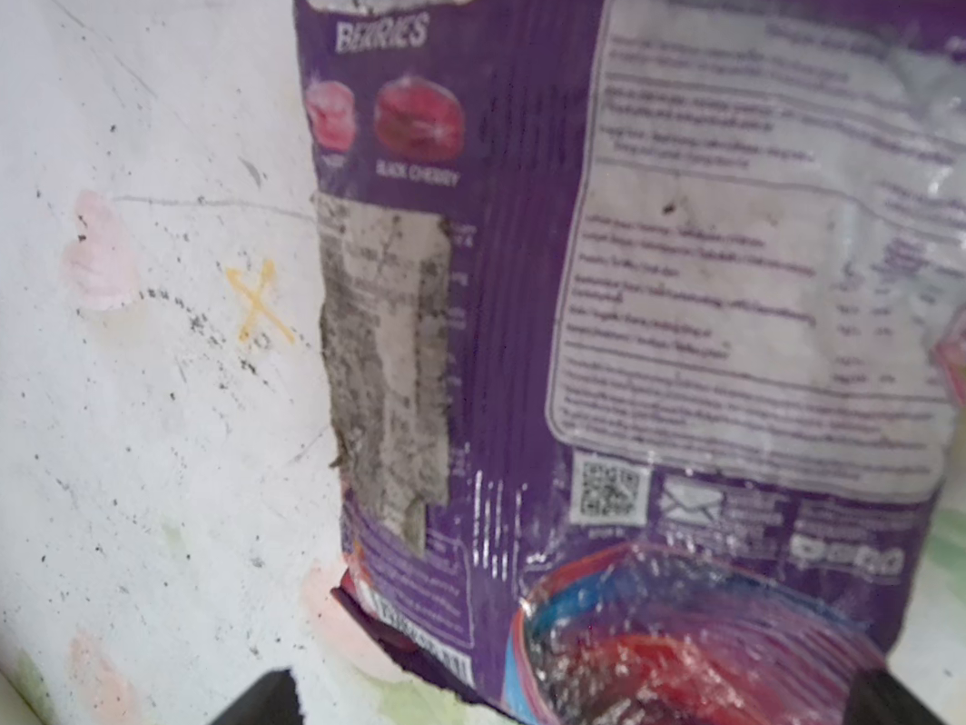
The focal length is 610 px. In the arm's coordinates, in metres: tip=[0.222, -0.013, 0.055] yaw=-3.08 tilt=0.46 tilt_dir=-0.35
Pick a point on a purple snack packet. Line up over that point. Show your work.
Purple snack packet: pixel (689, 167)
Where the gripper would land: (594, 652)
Offset right in the image ≈ 0.012 m
Offset up in the image ≈ 0.074 m
Image right, in the arm's axes = (cos(yaw), sin(yaw)) = (cos(-3.08), sin(-3.08)) = (-0.998, -0.062)
Image up, in the arm's axes = (-sin(yaw), cos(yaw)) = (0.062, -0.998)
Move = offset right × image right + offset up × image up = 0.012 × (-0.998, -0.062) + 0.074 × (0.062, -0.998) = (-0.007, -0.075) m
Target = tip + move = (0.222, -0.013) + (-0.007, -0.075) = (0.215, -0.088) m
Length of the move = √((-0.007)² + (-0.075)²) = 0.075 m
Lined up to begin with (within 0.02 m)? 0.075 ≥ 0.02, so no
